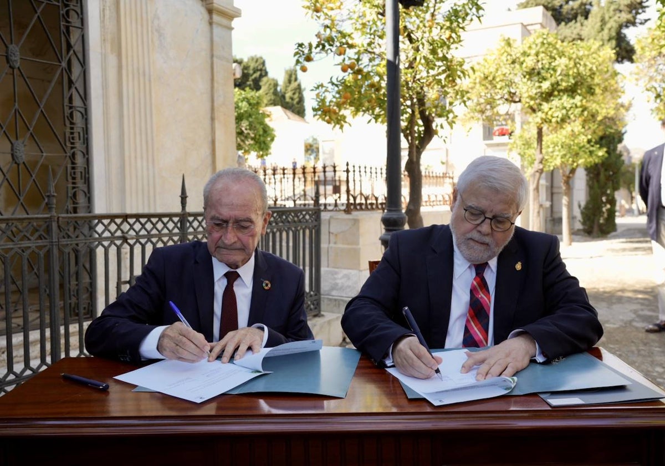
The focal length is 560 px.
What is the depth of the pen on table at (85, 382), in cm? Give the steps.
Endpoints: (61, 375), (108, 388)
Real size ≈ 15.5 cm
Size in pixels = √((108 − 61)² + (388 − 375)²) = 49 px
Depth = focal length × real size / size in pixels = 560 × 15.5 / 49 = 177.1 cm
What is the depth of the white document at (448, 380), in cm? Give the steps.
Endpoints: (386, 368), (516, 383)
Real size ≈ 38.8 cm
Size in pixels = √((516 − 386)² + (383 − 368)²) = 131 px
Depth = focal length × real size / size in pixels = 560 × 38.8 / 131 = 165.9 cm
